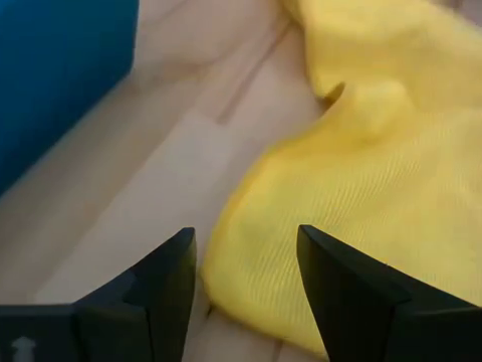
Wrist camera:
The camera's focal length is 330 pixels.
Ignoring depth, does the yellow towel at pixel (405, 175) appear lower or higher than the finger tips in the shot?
Higher

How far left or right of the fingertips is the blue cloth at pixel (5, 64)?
Left: 7.5 centimetres

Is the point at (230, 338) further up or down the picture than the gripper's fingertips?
Down

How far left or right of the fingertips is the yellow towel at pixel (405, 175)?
Right: 7.9 centimetres

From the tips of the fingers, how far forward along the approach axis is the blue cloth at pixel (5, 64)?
1.0 centimetres

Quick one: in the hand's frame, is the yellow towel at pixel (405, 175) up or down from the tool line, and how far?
Up: 0.7 centimetres

